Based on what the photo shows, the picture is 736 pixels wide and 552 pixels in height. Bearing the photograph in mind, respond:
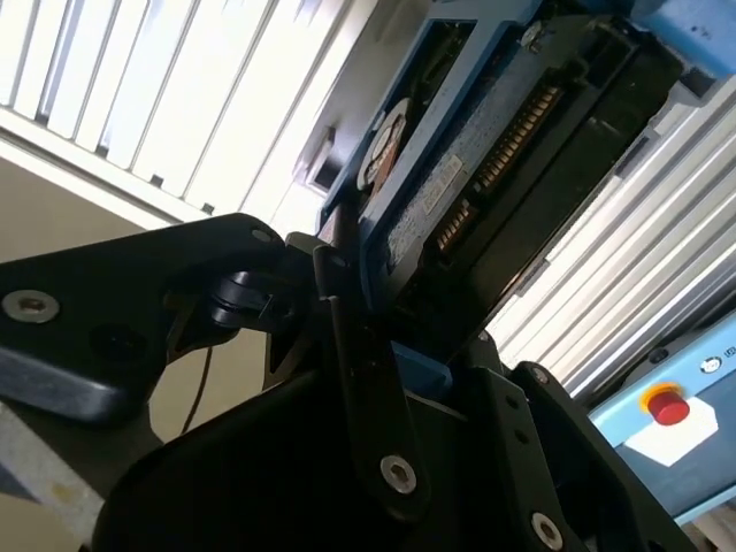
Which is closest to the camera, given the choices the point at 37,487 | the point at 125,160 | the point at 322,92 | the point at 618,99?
the point at 37,487

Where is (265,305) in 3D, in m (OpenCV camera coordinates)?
(-0.024, 0.008, 0.111)

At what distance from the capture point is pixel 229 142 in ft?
1.04

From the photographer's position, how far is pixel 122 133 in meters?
0.31

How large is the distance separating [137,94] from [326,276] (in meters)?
0.27

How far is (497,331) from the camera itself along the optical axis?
0.40 m

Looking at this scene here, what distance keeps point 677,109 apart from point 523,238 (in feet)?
0.97

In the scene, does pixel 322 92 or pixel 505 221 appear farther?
pixel 322 92

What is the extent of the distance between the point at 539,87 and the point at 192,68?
26.5cm

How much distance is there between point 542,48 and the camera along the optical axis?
10.1cm

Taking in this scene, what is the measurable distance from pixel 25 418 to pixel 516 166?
99 millimetres

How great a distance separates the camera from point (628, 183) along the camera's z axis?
337 millimetres

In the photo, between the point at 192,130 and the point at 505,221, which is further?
the point at 192,130

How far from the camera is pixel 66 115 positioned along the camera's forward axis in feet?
1.01

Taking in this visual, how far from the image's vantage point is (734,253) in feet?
1.21

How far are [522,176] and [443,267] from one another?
2.7cm

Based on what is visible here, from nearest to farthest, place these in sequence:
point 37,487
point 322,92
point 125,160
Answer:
point 37,487 → point 322,92 → point 125,160

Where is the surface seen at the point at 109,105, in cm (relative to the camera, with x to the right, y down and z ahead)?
(-17.3, -11.4, 30.5)

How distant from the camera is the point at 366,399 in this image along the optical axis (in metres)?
0.08

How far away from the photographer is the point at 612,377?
1.423 feet

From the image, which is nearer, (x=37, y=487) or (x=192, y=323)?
(x=37, y=487)

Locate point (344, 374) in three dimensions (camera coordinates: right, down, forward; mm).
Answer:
(-4, 18, 83)

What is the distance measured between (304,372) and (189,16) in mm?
276
